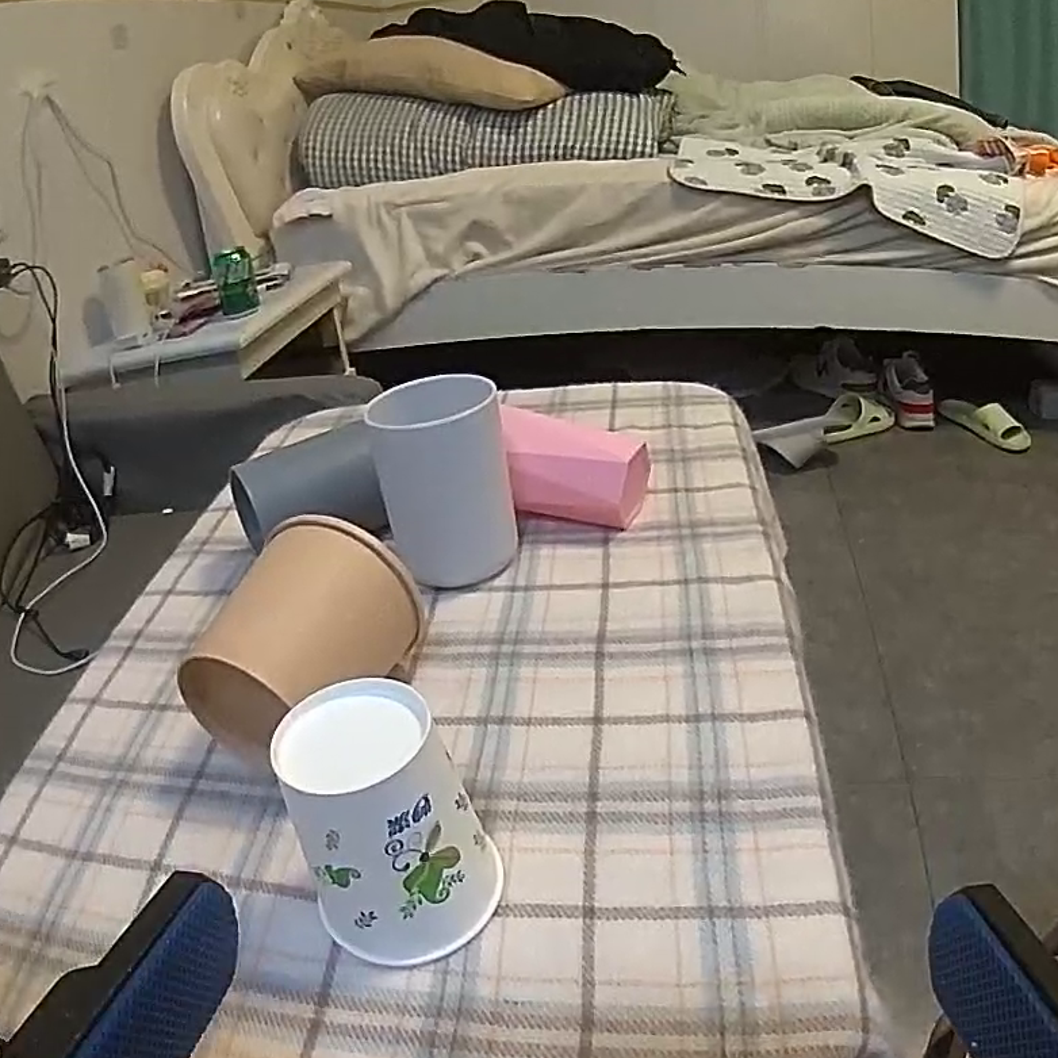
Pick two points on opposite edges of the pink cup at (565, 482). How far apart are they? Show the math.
Actual size ≈ 6.0 cm
Edge pixels: (556, 521), (581, 423)
Size in pixels = sqrt((581 - 556)^2 + (521 - 423)^2) = 101 px
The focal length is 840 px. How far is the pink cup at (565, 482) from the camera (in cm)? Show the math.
Depth = focal length * actual size / size in pixels = 840 * 6.0 / 101 = 49.9 cm
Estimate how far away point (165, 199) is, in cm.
140.0
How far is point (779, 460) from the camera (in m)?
1.619
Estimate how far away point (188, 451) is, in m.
1.001
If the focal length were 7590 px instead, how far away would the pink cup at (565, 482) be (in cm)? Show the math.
Depth = focal length * actual size / size in pixels = 7590 * 6.0 / 101 = 450.9 cm
